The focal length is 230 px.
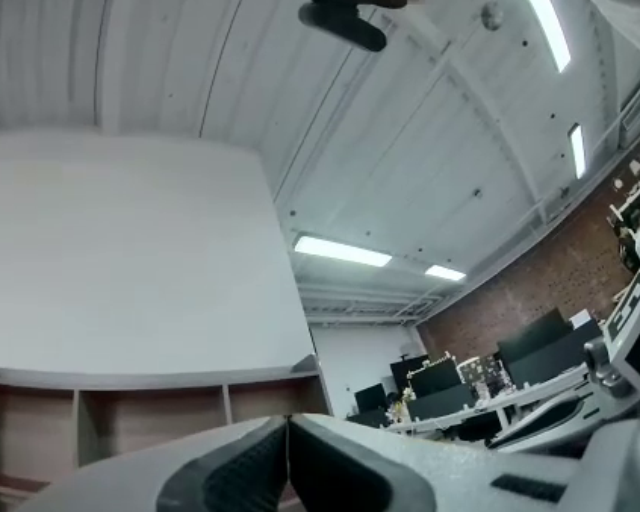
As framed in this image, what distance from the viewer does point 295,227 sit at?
2477 millimetres

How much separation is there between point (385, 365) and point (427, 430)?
234.7cm

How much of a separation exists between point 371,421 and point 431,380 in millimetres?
1198

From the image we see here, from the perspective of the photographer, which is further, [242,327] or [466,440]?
[466,440]

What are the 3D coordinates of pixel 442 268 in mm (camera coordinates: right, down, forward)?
(1947, 152, 3536)

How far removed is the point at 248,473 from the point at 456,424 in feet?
11.02

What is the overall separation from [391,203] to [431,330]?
14.398 feet

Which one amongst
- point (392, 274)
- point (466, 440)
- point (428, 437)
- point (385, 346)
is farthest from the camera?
point (385, 346)

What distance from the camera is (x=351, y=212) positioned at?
8.433 ft

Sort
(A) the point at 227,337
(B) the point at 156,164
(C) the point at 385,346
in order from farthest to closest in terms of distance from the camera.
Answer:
(C) the point at 385,346 > (B) the point at 156,164 > (A) the point at 227,337

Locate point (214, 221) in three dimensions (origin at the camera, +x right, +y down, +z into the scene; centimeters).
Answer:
(-45.1, -16.0, 93.6)

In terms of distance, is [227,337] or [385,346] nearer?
[227,337]

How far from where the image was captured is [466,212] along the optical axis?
316.4cm

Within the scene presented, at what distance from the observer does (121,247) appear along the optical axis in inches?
24.52

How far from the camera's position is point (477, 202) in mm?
3048

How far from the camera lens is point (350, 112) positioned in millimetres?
1734

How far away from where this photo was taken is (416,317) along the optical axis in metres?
5.72

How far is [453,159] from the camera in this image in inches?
93.41

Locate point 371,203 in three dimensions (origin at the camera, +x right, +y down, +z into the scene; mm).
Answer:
(560, -572, 2547)

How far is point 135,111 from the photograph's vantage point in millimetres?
1141

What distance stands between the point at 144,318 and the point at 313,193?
75.21 inches

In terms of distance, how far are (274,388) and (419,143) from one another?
238.9 centimetres

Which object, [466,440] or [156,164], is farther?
[466,440]
